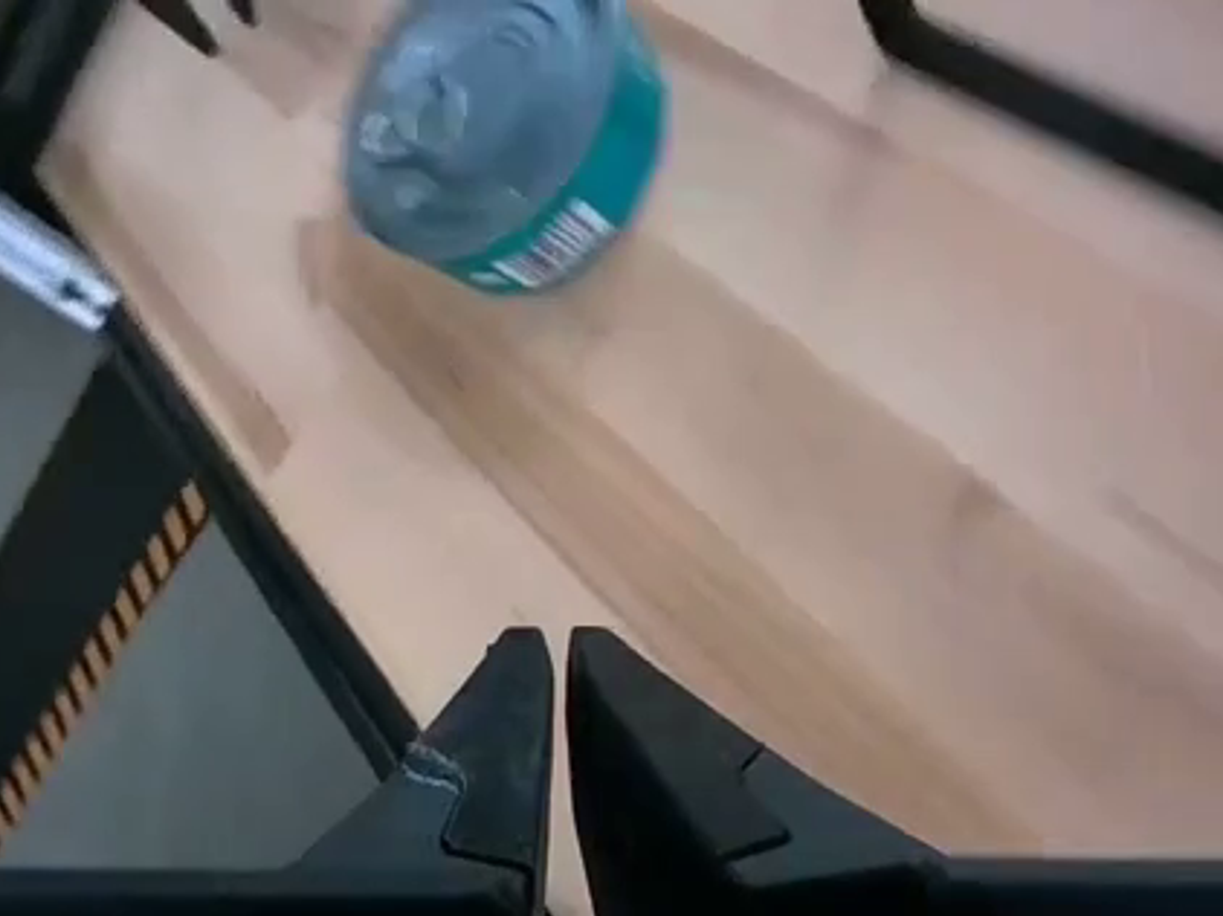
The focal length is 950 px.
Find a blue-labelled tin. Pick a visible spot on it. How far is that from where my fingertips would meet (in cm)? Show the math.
Where the fingertips would meet: at (572, 678), depth ~ 10.9 cm
Blue-labelled tin: at (508, 105), depth ~ 22.5 cm
Ahead = object depth - fingertip depth = 22.5 - 10.9 = 11.6 cm
Right of the fingertips ~ -0.4 cm
Down from the fingertips ~ -11.7 cm
Distance = sqrt(ahead**2 + right**2 + down**2) = sqrt(11.6**2 + (-0.4)**2 + (-11.7)**2) = 16.5 cm
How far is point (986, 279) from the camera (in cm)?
19.3
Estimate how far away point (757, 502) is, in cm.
21.5
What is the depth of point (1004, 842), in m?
0.177
